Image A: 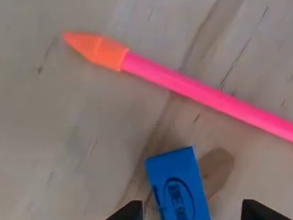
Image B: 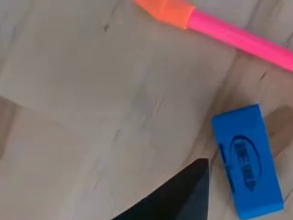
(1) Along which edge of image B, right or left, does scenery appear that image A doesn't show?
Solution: left
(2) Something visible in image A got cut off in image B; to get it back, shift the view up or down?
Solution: up
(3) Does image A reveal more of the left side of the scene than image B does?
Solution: no
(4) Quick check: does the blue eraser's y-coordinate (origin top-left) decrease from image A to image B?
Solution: yes
